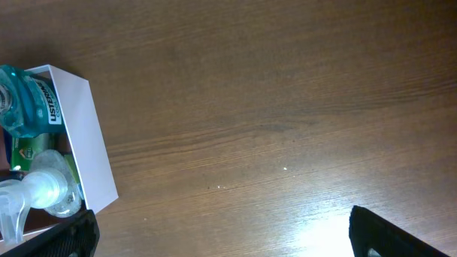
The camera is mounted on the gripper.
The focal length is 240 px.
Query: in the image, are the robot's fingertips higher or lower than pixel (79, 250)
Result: Higher
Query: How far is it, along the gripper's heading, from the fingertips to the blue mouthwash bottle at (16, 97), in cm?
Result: About 16.5 cm
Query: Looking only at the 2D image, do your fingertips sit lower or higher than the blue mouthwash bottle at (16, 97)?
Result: Lower
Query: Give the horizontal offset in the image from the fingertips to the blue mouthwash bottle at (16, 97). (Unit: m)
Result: Left 0.201 m
